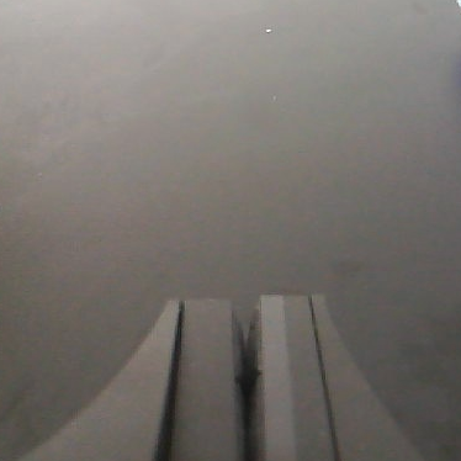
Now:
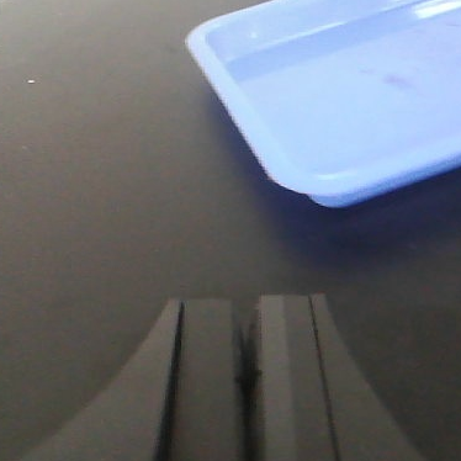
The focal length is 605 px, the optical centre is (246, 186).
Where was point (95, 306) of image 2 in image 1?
[383, 275]
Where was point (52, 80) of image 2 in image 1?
[289, 31]
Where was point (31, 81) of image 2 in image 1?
[269, 30]
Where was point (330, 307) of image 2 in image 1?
out of view
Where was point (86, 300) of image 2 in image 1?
[371, 266]
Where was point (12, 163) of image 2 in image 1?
[262, 112]
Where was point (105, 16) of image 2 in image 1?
out of view
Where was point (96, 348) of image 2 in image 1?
[393, 320]
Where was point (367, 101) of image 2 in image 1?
out of view
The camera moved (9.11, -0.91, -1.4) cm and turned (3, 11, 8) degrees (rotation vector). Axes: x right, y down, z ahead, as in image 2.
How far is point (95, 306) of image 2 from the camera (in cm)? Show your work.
In image 1: (383, 275)
Lens distortion: small
Without the rotation = (383, 275) rotated by (-3, -11, -8) degrees = (278, 293)
Parallax in x = 278 - 95 = 183 px
Pixels from centre = 278 - 246 = 32 px
Depth = (focal length × move right - pixels from centre × move ahead) / parallax = (605 × 9.11 - 32 × (-1.4)) / 183 = (5511.55 - (-44.8)) / 183 = 5556.35 / 183 = 30.4 cm
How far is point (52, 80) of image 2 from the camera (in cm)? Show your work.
In image 1: (289, 31)
Lens distortion: small
Without the rotation = (289, 31) rotated by (-3, -11, -8) degrees = (153, 67)
Parallax in x = 153 - 52 = 101 px
Pixels from centre = 153 - 246 = -93 px
Depth = (focal length × move right - pixels from centre × move ahead) / parallax = (605 × 9.11 - (-93) × (-1.4)) / 101 = (5511.55 - 130.2) / 101 = 5381.35 / 101 = 53.3 cm
